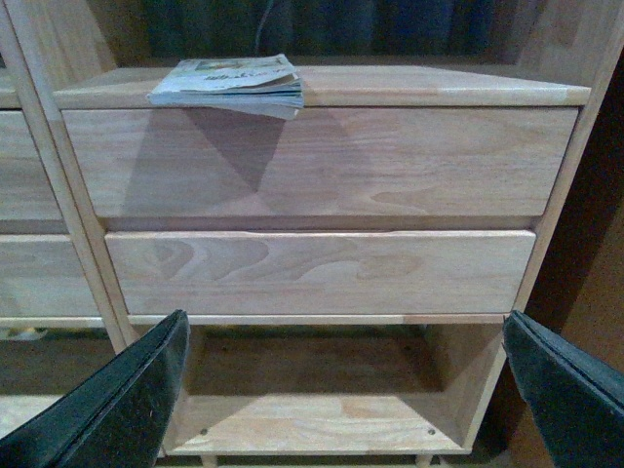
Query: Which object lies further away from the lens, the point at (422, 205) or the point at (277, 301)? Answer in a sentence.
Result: The point at (277, 301) is the farther one.
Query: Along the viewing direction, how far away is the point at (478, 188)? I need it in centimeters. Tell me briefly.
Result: Looks like 44.4 cm.
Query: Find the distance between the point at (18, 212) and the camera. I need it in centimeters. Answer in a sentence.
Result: I'd estimate 46.5 cm.
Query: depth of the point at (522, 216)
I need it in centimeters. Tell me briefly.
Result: 46.8 cm or so.
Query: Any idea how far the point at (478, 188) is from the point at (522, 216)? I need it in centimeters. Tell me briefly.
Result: Around 7.5 cm.
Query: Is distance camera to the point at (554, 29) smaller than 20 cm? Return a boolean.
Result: False
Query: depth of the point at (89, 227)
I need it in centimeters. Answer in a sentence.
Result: The point at (89, 227) sits about 47.4 cm away.
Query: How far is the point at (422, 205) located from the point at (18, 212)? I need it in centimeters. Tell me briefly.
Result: About 48.6 cm apart.
